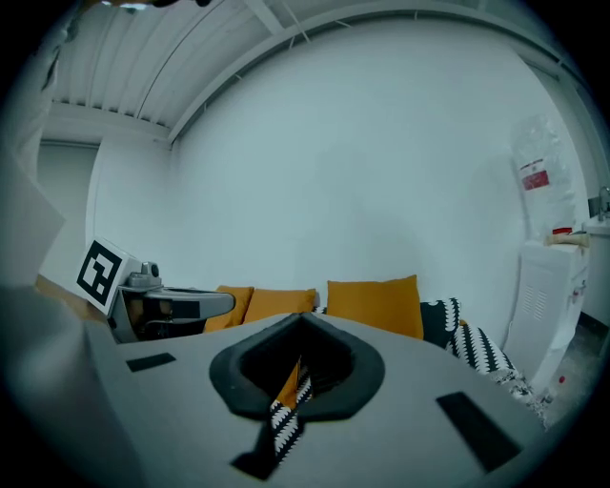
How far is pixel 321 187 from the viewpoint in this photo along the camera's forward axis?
26.65 inches

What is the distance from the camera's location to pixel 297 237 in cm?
74.2

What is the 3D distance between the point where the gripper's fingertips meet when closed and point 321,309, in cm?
64.8

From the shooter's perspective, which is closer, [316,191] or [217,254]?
[316,191]

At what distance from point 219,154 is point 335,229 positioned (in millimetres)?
1121

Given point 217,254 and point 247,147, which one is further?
point 217,254

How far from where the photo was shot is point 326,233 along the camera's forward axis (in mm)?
680

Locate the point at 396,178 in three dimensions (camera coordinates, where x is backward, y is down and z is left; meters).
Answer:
(-0.530, -0.265, -0.405)

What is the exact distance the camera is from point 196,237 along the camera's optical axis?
3.713ft

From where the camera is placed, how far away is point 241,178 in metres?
0.894

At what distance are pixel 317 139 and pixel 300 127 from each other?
0.505ft

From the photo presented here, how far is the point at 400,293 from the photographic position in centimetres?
47.9

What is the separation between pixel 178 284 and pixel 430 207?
2.181 m

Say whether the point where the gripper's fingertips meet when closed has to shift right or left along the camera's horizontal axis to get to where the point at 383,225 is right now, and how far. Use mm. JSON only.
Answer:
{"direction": "right", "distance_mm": 353}

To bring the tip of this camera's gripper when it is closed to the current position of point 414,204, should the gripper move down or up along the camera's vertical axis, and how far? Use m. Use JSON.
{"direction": "up", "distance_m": 0.203}

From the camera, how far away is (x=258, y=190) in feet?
2.744

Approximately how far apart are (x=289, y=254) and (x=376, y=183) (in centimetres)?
54.4

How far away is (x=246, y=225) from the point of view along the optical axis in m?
0.884

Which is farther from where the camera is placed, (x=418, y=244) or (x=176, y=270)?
(x=176, y=270)

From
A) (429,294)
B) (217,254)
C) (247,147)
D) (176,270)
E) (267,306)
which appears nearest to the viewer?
(429,294)

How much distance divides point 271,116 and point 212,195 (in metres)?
0.746

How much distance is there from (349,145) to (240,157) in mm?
735

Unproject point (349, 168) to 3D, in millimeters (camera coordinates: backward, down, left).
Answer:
(-614, -335, -217)

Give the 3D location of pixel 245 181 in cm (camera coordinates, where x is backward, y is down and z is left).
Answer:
(-87.9, -38.7, 37.7)

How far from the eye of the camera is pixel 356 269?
2.053 ft

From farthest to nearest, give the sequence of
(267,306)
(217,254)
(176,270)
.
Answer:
(176,270), (217,254), (267,306)

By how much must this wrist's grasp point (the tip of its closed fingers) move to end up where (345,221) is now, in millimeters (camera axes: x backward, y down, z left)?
(-532, -138, -201)
